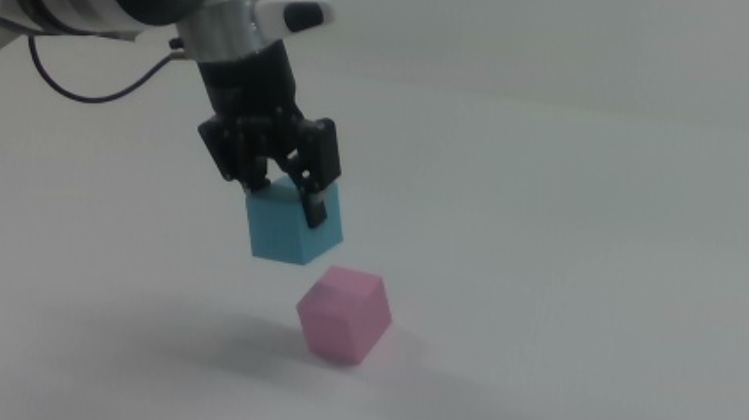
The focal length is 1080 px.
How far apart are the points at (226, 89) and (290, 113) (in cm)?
5.9
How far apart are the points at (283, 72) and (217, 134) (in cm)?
10.6
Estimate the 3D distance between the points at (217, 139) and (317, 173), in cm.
11.0
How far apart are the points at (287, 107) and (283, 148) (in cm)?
3.9
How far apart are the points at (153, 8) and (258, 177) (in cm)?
25.4
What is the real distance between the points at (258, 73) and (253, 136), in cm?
7.4
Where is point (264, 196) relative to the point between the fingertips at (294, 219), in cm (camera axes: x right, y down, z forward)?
-2.9, -2.1, 0.4
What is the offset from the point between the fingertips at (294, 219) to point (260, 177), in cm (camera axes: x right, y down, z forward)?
-3.1, -3.9, 0.0
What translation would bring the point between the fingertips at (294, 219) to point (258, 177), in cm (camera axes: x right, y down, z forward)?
-3.2, -3.9, -0.2
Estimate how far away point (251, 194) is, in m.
0.99
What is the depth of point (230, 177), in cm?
99.2
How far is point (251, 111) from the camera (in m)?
0.91
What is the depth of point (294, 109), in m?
0.93
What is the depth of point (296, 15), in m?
0.89
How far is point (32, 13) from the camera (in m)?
0.81
